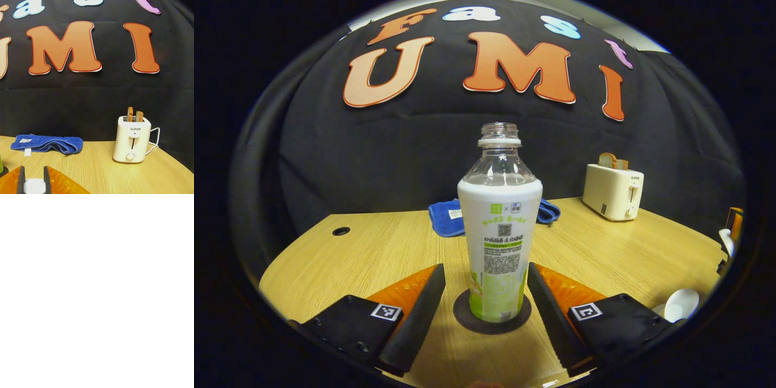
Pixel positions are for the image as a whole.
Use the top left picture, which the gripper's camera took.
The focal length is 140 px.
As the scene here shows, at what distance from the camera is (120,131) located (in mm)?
430

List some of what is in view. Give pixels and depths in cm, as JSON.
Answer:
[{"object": "teacup lid", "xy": [34, 188], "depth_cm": 8.6}]

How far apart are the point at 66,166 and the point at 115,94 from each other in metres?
0.387

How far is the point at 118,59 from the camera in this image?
58.9 centimetres

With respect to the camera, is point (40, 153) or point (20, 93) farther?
point (20, 93)

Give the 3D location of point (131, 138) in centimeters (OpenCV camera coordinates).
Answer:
(12.1, 13.9, 40.2)

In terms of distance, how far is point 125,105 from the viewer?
0.606 metres

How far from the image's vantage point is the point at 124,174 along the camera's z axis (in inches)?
13.50

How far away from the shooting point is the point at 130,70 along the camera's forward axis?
0.588 metres

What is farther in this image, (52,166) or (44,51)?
(44,51)

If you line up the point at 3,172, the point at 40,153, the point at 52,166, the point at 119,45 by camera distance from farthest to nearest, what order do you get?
the point at 119,45 → the point at 40,153 → the point at 52,166 → the point at 3,172

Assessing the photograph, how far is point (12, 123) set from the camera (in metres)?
0.602

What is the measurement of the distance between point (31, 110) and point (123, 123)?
1.489 feet

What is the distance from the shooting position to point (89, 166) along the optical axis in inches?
15.57

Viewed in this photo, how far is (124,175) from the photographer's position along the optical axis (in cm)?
33.6

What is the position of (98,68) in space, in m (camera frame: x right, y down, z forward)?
(0.014, -0.140, 0.597)

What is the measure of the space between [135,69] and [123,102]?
6.93 inches

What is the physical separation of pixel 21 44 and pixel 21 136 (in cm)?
57.4
